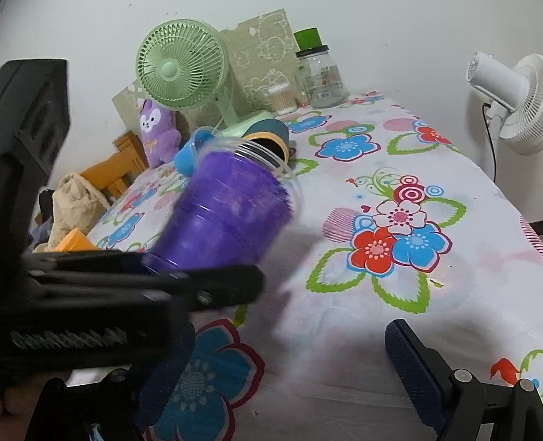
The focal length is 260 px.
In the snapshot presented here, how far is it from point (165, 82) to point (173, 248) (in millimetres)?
494

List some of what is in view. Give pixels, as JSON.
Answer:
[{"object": "white fan", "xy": [521, 96]}, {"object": "purple cup", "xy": [225, 213]}]

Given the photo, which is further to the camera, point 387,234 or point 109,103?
point 109,103

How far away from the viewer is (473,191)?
0.528ft

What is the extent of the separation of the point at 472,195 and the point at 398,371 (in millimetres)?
156

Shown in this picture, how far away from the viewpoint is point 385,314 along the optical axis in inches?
4.62

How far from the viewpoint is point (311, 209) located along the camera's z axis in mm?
220

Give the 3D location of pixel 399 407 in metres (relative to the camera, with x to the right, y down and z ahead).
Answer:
(0.054, 0.078, 0.077)

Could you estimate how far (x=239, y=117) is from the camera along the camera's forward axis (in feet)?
2.12

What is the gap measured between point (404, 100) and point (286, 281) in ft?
2.17

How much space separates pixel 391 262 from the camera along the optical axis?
14.2 cm

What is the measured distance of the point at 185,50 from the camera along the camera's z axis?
411 mm

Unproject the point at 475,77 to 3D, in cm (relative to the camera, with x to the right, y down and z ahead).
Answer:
(44.8, -35.2, 37.6)

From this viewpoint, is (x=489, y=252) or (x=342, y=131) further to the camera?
(x=342, y=131)

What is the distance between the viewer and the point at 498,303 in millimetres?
90

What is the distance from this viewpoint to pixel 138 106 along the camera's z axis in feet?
2.28

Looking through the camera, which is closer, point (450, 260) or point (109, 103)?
point (450, 260)

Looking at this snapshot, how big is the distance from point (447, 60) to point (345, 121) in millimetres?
463
